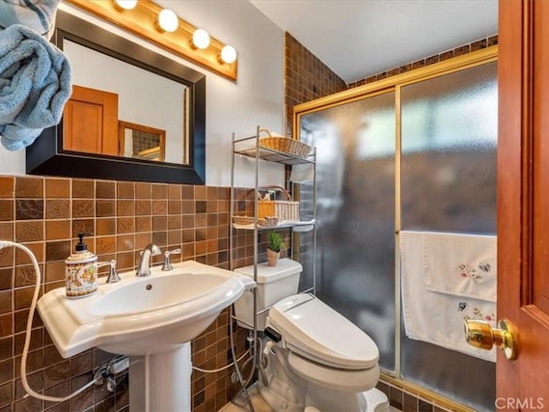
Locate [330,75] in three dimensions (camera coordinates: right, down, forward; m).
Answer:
(0.48, -1.13, 2.28)

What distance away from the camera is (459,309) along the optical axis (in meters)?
1.32

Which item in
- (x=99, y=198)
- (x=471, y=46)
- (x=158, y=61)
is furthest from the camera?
(x=471, y=46)

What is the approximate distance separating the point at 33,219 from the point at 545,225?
1222 millimetres

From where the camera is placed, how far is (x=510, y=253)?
0.47 metres

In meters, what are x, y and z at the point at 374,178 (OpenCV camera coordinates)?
(0.62, -0.17, 1.63)

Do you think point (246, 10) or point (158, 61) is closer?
point (158, 61)

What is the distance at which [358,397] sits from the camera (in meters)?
1.29

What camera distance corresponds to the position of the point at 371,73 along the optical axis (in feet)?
7.65

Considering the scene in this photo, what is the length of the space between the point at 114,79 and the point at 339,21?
1418mm

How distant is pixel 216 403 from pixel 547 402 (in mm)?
1457

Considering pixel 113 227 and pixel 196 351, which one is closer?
pixel 113 227

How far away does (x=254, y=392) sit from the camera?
1553 millimetres

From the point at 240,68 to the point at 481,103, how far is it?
4.12 feet

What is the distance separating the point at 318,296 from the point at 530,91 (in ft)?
5.51

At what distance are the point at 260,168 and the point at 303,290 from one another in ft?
2.99

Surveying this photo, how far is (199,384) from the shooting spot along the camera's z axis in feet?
4.28

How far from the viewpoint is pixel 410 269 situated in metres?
1.45

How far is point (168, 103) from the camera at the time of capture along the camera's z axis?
121 centimetres

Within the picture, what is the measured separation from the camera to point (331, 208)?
1812mm

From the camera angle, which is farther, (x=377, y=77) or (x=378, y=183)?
(x=377, y=77)

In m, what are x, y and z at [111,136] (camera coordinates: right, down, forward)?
(-0.64, -0.27, 1.02)

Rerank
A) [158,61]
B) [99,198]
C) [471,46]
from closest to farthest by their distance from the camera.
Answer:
[99,198]
[158,61]
[471,46]
